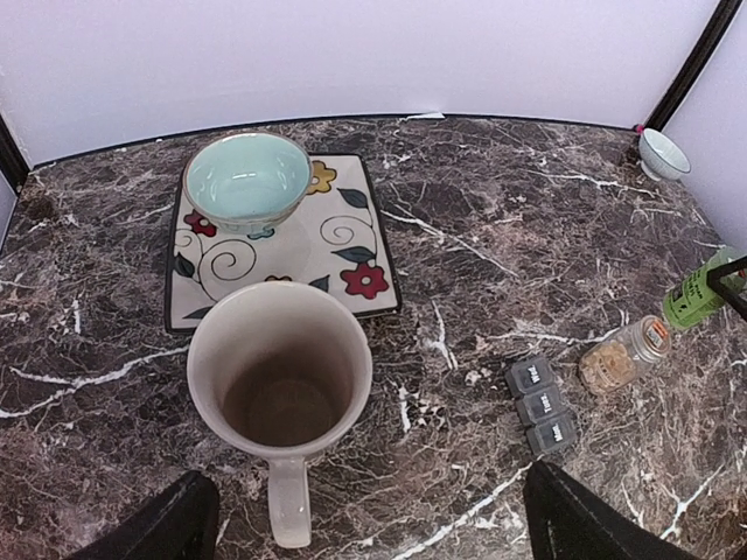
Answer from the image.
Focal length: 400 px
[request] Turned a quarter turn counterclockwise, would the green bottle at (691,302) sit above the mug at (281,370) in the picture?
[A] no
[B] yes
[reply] B
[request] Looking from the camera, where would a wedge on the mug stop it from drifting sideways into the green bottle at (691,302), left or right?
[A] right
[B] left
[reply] A
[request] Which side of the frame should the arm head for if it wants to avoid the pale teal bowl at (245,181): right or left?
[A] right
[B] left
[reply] A
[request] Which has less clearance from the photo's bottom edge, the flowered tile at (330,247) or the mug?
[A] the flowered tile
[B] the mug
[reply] B
